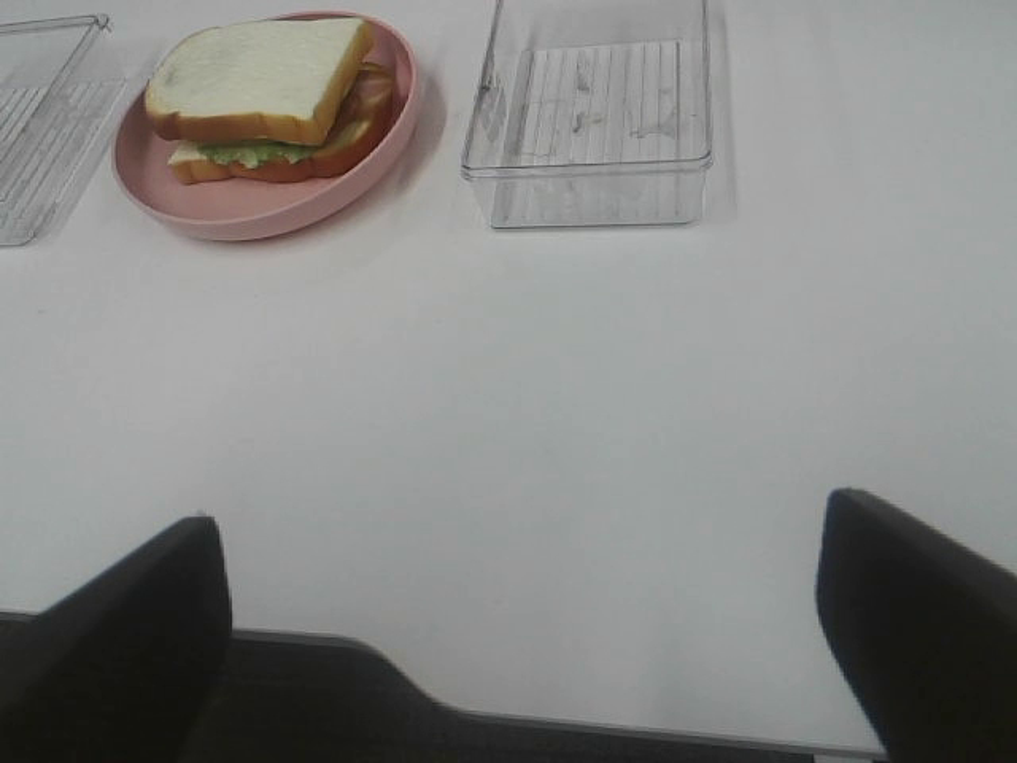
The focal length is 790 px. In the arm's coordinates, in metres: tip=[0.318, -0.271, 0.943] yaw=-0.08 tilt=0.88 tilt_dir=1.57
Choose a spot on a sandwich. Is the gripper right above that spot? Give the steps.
Sandwich: at (262, 99)
Where the gripper would land: (554, 708)
Gap right in the image ≈ -0.164 m
Gap up in the image ≈ 0.342 m
Image right, in the arm's axes = (cos(yaw), sin(yaw)) = (cos(-0.08), sin(-0.08)) = (0.997, -0.080)
Image up, in the arm's axes = (-sin(yaw), cos(yaw)) = (0.080, 0.997)
Move = gap right * image right + gap up * image up = -0.164 * (0.997, -0.080) + 0.342 * (0.080, 0.997) = (-0.136, 0.354) m
New position = tip + move = (0.318, -0.271) + (-0.136, 0.354) = (0.182, 0.083) m
Length of the move = sqrt((-0.136)^2 + 0.354^2) = 0.379 m
Lined up (within 0.02 m)? 0.379 >= 0.02, so no
